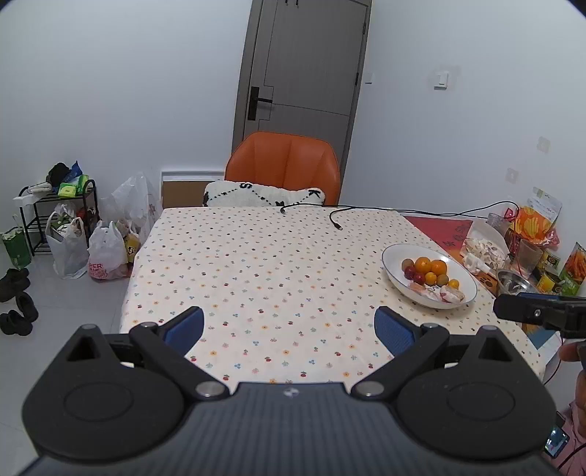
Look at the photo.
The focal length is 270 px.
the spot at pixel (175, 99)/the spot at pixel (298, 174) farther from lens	The spot at pixel (175, 99).
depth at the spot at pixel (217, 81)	59.5 inches.
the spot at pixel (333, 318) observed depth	15.3 inches.
